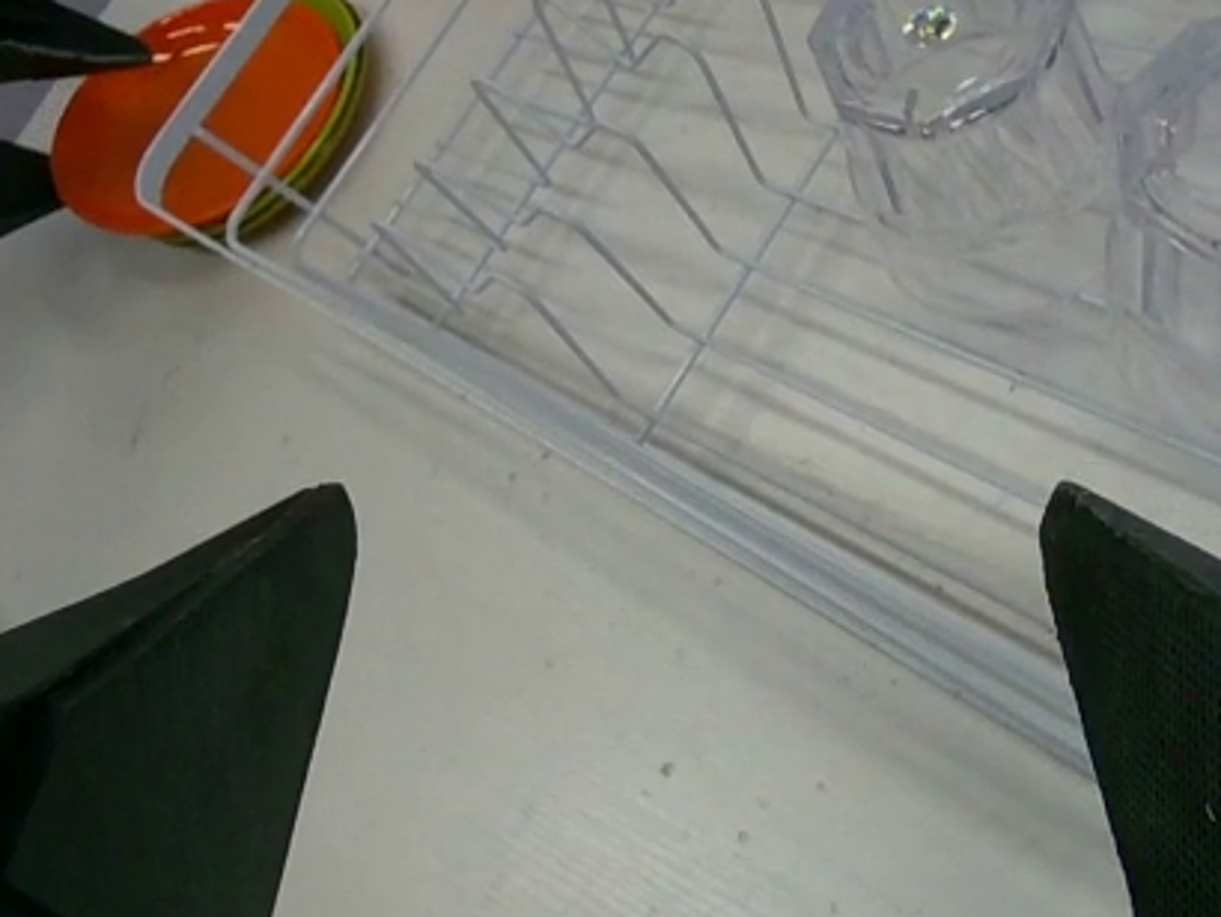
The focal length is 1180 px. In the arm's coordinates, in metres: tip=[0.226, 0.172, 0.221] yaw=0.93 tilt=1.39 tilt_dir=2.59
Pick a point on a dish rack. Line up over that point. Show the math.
Dish rack: at (594, 221)
Going straight down, the gripper lands at: (1037, 735)
Error right in the picture ~ -0.147 m
Error up in the picture ~ 0.209 m
Picture right, in the arm's axes = (cos(yaw), sin(yaw)) = (cos(0.93), sin(0.93)) = (0.598, 0.802)
Picture up, in the arm's axes = (-sin(yaw), cos(yaw)) = (-0.802, 0.598)
Move = error right * picture right + error up * picture up = -0.147 * (0.598, 0.802) + 0.209 * (-0.802, 0.598) = (-0.256, 0.007) m
New position = tip + move = (0.226, 0.172) + (-0.256, 0.007) = (-0.030, 0.179) m
Length of the move = sqrt((-0.256)**2 + 0.007**2) = 0.256 m
Lined up before moving (within 0.02 m)? 0.256 >= 0.02, so no
